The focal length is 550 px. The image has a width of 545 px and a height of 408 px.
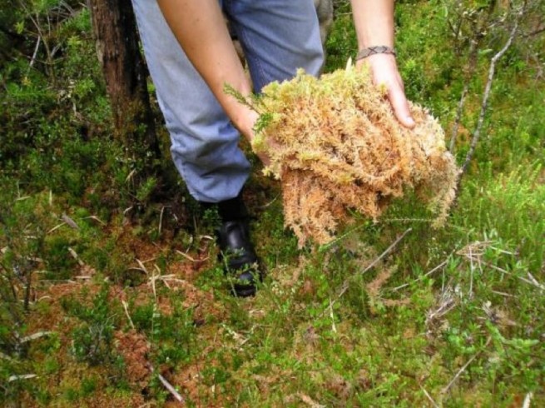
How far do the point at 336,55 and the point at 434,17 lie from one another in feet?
2.91

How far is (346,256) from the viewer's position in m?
2.71

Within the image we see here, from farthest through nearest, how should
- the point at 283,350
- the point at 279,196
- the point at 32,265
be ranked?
1. the point at 279,196
2. the point at 32,265
3. the point at 283,350

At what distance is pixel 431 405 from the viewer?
79.9 inches

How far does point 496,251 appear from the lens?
7.14 feet

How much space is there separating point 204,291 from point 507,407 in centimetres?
156

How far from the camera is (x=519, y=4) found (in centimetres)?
365

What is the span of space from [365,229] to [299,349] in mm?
708

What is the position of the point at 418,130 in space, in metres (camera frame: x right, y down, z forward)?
(0.53, -0.27, 2.00)

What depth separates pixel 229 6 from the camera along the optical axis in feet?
8.53

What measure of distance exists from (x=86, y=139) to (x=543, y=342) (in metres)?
3.04

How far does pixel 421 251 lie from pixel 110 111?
88.6 inches

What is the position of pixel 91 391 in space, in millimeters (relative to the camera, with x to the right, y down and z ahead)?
(-777, 803, 2355)

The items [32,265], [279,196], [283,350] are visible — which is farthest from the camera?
[279,196]

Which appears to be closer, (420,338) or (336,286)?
(420,338)

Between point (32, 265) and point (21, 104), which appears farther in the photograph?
point (21, 104)

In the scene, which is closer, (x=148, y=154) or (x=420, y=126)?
(x=420, y=126)

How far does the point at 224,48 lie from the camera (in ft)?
6.46

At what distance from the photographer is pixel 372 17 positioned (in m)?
2.25

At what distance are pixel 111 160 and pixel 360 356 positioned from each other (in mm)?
1754

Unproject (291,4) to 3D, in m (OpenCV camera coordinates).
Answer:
(0.09, -0.95, 2.63)

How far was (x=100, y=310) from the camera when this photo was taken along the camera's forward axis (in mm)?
2514

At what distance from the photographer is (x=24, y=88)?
3.82 meters
